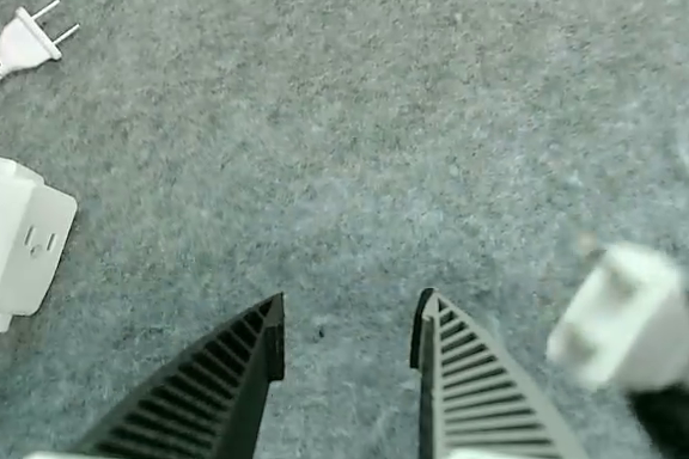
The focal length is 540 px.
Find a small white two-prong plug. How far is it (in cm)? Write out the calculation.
Position in the image: (24, 46)
Opposite edges: (9, 22), (28, 68)
Size in pixels = √((28 - 9)² + (68 - 22)²) = 50 px
Actual size ≈ 2.0 cm
Depth = focal length · actual size / size in pixels = 540 · 2.0 / 50 = 21.6 cm
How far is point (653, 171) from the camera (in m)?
0.186
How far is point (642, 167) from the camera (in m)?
0.187
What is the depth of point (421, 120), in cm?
20.6
